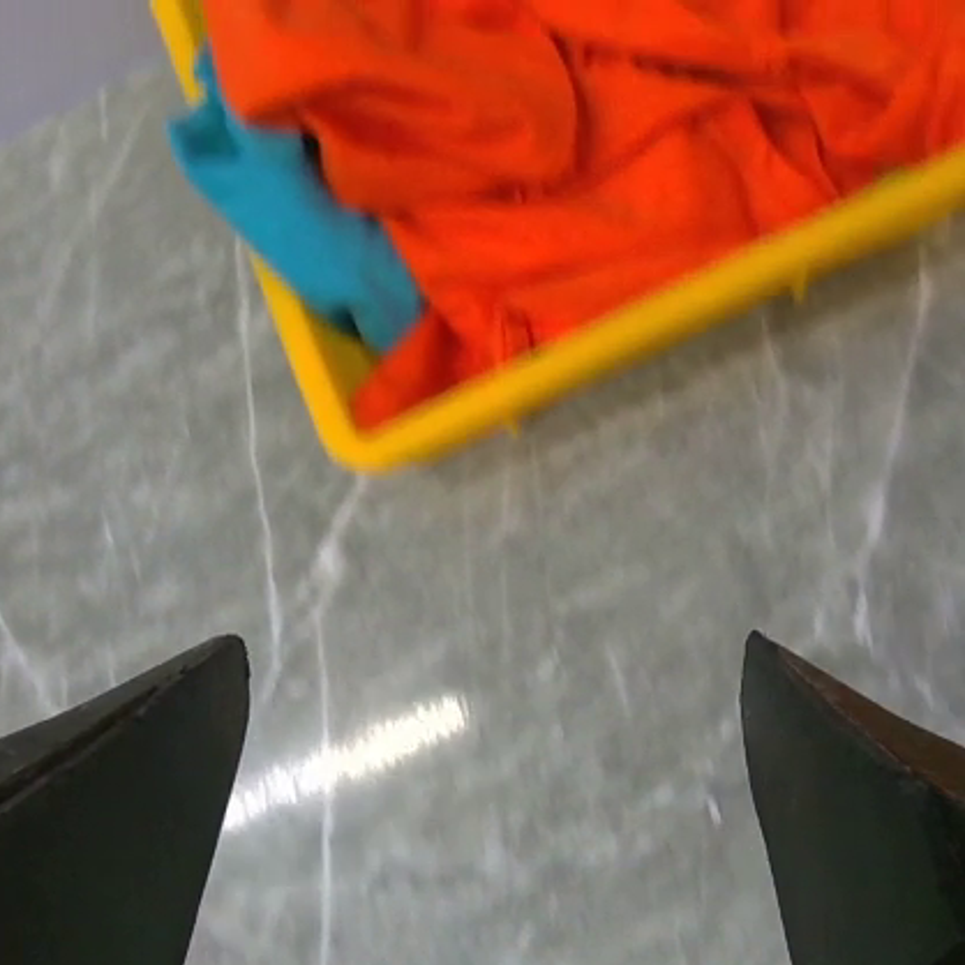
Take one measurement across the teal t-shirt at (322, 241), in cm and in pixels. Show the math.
Physical span ≈ 11.6 cm
Opposite edges: (196, 106), (408, 332)
Span in pixels = √((408 - 196)² + (332 - 106)²) = 310 px
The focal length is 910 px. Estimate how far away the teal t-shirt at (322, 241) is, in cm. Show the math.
Depth = focal length × physical span / span in pixels = 910 × 11.6 / 310 = 34.1 cm
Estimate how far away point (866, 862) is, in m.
0.095
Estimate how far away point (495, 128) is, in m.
0.326
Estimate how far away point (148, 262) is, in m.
0.425
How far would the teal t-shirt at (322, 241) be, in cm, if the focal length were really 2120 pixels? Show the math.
Depth = focal length × physical span / span in pixels = 2120 × 11.6 / 310 = 79.3 cm
